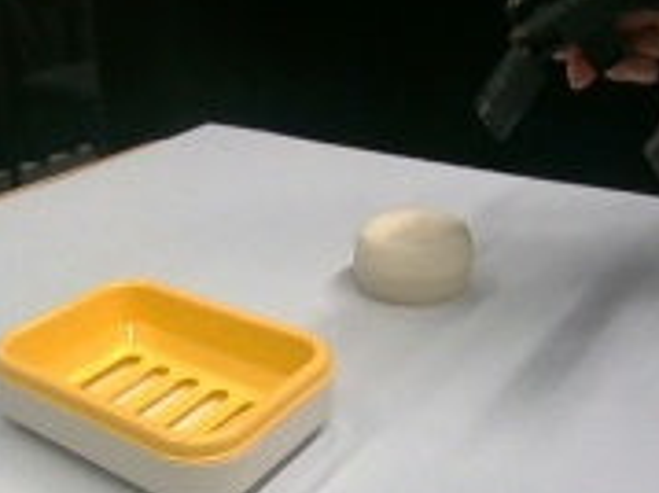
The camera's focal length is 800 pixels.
- Tell me how far into the scene the point at (458,281) sits, measured from the camera. Round it.
- 45 cm.
- Of the two, the point at (123,399) and the point at (27,101), which is closest to the camera?
- The point at (123,399).
- Which one is more in the foreground, the point at (421,215) or the point at (325,189)?
- The point at (421,215).
- The point at (333,53) is how far from the camera? Round it.
- 101 cm.
- For this image, determine the depth of the point at (535,399). Round it.
- 37 cm.
- what is distance between the point at (333,53) and the point at (27,101)
Round it.
- 155 cm.
